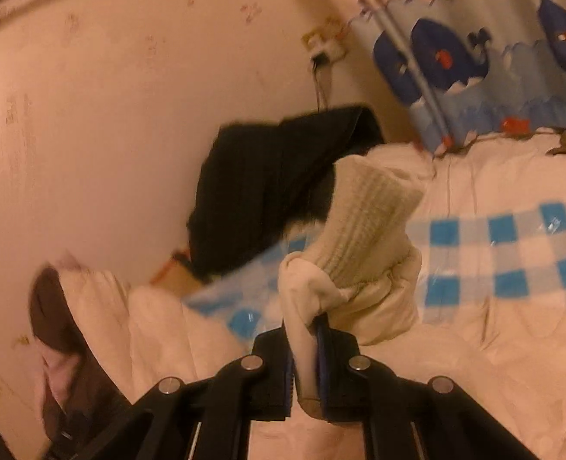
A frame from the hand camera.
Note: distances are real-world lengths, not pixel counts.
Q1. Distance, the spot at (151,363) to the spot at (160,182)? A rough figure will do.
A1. Roughly 517 millimeters.

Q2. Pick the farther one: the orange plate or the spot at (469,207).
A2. I can't find the orange plate in this picture.

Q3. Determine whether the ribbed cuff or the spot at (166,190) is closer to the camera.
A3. The ribbed cuff is closer to the camera.

